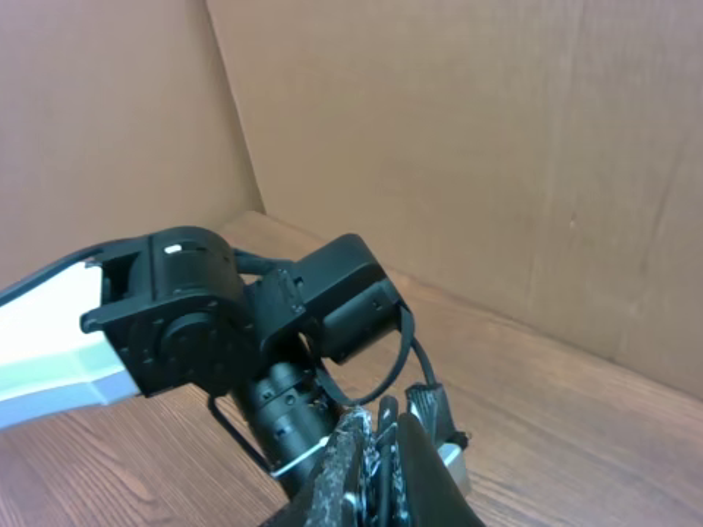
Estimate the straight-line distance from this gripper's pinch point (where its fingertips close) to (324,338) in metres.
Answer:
0.193

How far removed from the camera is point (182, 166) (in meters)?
1.054

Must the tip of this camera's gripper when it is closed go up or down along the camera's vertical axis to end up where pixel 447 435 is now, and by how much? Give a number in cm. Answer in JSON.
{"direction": "down", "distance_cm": 5.5}

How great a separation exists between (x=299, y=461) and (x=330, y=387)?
4.6 centimetres

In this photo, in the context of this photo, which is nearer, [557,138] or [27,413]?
[27,413]

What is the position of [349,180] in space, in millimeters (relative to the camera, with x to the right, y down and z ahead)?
(-2, -154, 889)

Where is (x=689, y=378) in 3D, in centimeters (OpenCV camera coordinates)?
(46.6, 15.9, 61.6)

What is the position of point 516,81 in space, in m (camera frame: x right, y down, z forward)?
(0.202, -0.223, 0.564)

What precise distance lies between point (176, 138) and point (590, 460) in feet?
3.135

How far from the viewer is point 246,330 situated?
0.843 feet

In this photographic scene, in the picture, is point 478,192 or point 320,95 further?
point 320,95

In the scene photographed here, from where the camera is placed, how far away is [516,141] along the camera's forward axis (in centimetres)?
60.8

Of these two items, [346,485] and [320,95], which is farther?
[320,95]

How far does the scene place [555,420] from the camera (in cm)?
63.6

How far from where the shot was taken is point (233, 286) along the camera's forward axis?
0.867 feet

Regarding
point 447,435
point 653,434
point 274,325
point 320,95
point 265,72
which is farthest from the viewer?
point 265,72

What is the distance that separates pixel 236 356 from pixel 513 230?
537mm

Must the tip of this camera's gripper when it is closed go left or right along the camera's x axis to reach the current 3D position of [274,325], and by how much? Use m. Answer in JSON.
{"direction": "left", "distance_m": 0.051}

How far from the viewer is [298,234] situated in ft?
3.581

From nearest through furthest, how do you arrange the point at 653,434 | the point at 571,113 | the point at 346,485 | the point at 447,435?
the point at 346,485 → the point at 447,435 → the point at 571,113 → the point at 653,434

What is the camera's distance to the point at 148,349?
23.9 cm

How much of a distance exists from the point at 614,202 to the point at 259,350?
0.490 metres

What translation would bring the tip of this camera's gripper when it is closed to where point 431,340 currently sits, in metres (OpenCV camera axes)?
(0.127, 0.094, 0.693)

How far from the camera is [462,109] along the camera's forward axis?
639 mm

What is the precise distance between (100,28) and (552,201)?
80.9cm

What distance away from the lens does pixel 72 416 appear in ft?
2.589

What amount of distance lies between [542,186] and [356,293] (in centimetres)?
43.5
